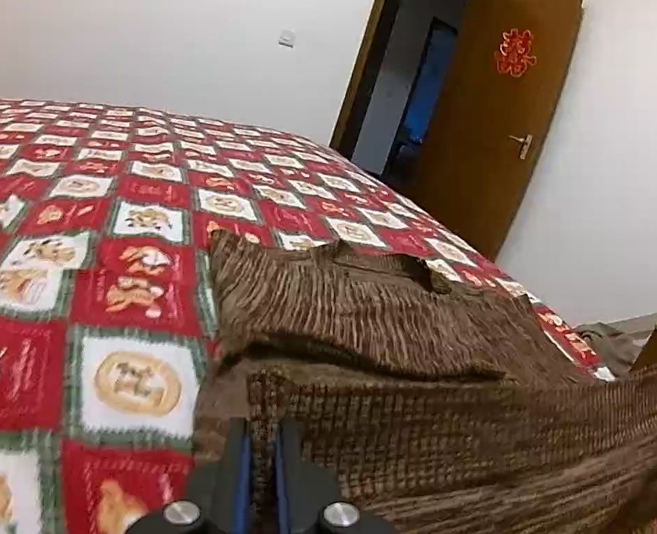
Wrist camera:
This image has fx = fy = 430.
> From this vantage point, how far off is the point at (x=290, y=208)? Round it.
0.6 m
> Tell me the distance from the camera to the point at (x=553, y=59). Round it.
2.0 m
> How far from the camera would you say the point at (x=366, y=34) is? Round it.
2.3 m
> What's the z-distance of the point at (x=8, y=12) from the camera? Round it.
1.3 m
> How far from the camera would you say the point at (x=474, y=189) is? Round it.
2.6 m
